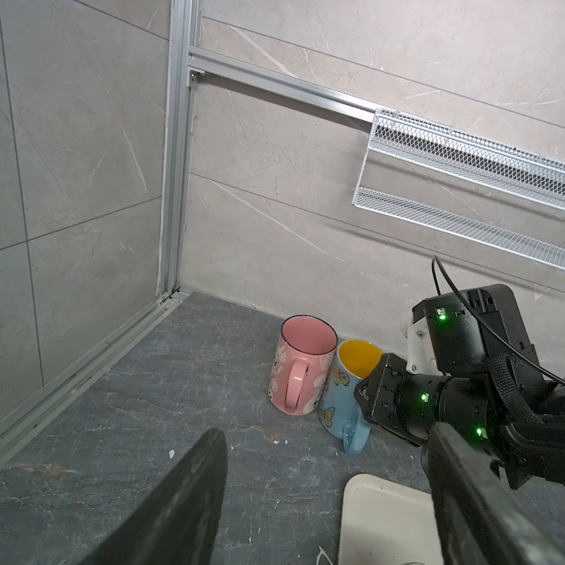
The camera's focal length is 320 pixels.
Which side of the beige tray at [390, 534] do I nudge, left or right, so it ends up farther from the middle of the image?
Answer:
Left.
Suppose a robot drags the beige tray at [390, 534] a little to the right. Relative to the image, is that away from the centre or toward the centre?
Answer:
Away from the centre.
